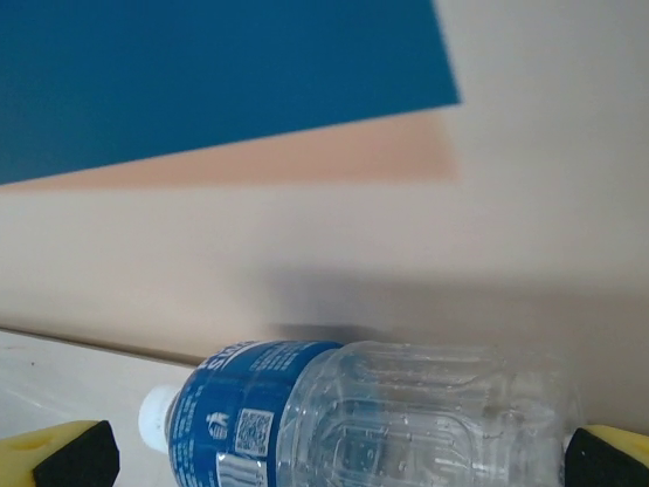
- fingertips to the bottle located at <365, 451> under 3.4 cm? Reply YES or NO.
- NO.
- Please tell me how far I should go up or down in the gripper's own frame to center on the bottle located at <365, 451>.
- Down by 4.3 cm.
